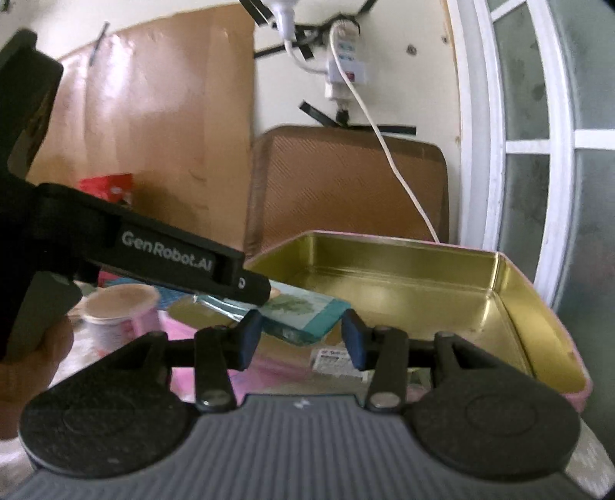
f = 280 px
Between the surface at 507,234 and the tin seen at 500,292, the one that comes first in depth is the tin seen at 500,292.
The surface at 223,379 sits 6 centimeters from the camera.
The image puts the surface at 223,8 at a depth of 42 centimeters.
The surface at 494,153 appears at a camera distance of 42 centimeters.
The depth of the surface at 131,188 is 47 centimeters.
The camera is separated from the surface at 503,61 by 34 centimeters.
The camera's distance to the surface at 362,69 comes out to 41 centimeters.
